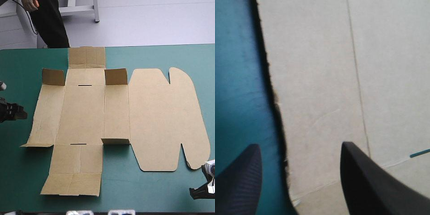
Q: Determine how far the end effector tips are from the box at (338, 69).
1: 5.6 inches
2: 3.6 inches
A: 1
